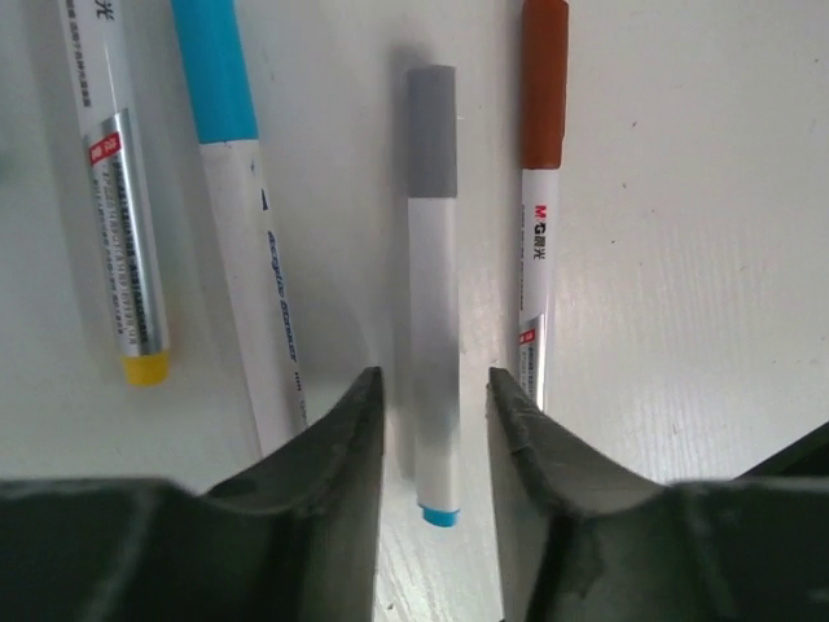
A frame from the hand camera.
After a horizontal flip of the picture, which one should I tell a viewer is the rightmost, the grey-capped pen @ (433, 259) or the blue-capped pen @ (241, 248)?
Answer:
the blue-capped pen
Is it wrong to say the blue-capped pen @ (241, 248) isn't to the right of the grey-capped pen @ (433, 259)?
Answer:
no
